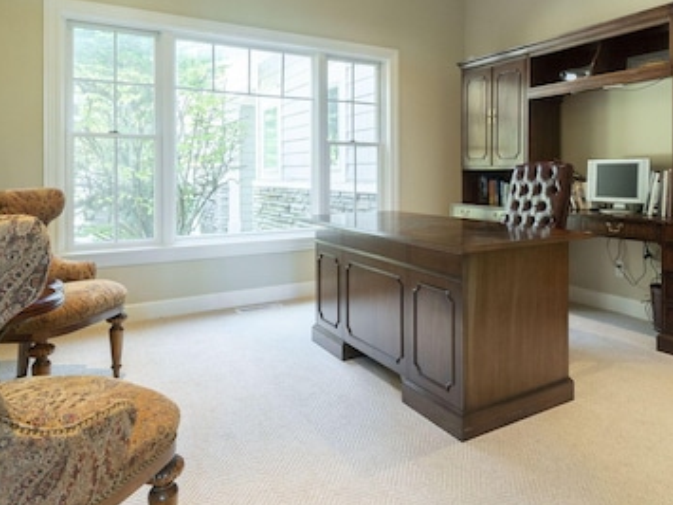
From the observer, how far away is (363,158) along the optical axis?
17.0ft

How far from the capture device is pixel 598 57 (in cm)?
360

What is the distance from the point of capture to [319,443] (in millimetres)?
2317

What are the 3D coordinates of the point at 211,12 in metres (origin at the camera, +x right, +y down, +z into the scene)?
(-1.01, -2.00, 4.32)

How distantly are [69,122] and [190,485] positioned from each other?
3109 mm

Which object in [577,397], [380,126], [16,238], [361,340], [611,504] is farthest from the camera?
[380,126]

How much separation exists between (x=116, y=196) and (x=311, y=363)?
2218 mm

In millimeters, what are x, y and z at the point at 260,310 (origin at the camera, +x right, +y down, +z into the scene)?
(-597, 467, 4571)

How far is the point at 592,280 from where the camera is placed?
4.24m

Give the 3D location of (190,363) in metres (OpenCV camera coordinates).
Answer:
(-0.85, 0.65, 3.37)

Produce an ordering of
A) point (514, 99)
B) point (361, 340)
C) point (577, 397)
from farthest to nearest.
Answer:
point (514, 99)
point (361, 340)
point (577, 397)

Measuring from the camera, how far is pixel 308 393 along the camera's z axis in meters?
2.83

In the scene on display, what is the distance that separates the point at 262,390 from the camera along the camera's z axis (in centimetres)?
292

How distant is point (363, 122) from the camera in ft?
16.8

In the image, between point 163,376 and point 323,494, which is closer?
point 323,494

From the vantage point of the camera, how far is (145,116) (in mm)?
4367

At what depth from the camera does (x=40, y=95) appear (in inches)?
156

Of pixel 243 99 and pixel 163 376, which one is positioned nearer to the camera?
pixel 163 376

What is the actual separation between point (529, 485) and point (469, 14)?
4936 millimetres

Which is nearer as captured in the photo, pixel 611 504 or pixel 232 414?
pixel 611 504

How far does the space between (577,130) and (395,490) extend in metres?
3.53

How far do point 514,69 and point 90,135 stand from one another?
352cm

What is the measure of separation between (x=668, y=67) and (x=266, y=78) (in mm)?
3320
